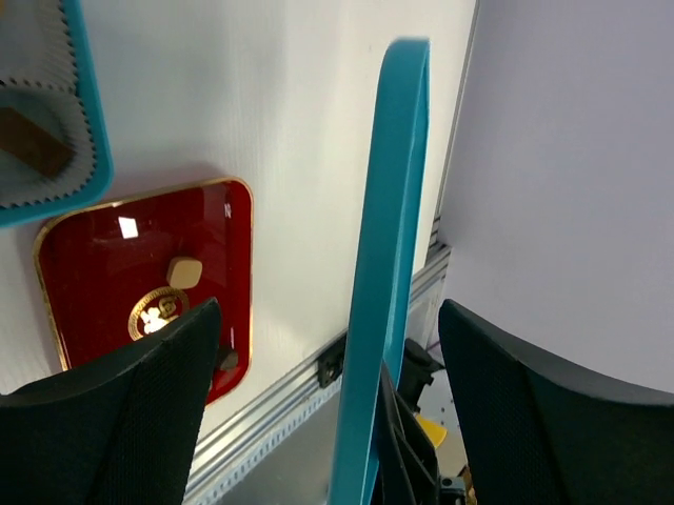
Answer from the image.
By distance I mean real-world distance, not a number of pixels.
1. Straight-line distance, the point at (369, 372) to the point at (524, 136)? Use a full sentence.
The actual distance between the point at (369, 372) and the point at (524, 136) is close to 26.4 in.
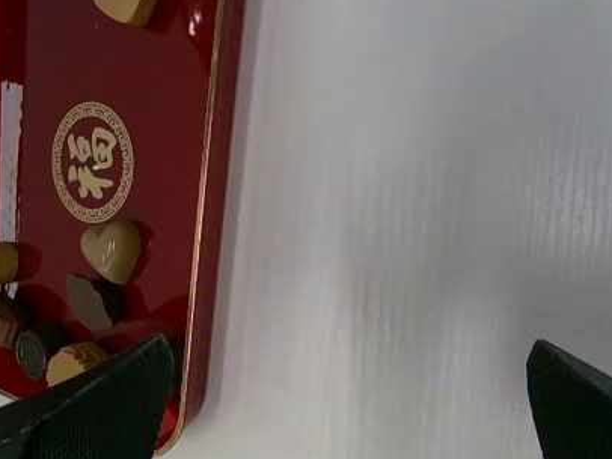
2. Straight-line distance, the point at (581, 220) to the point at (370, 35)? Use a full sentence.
The actual distance between the point at (581, 220) and the point at (370, 35) is close to 3.8 in.
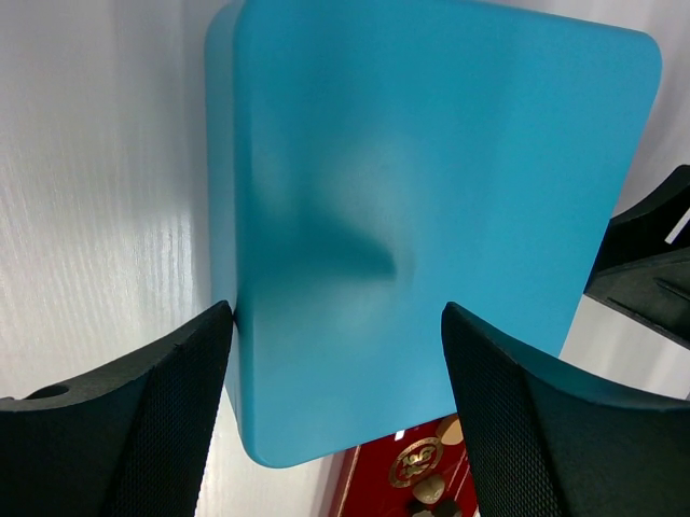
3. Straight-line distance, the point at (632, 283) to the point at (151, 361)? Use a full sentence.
The actual distance between the point at (632, 283) and the point at (151, 361) is close to 9.3 in.
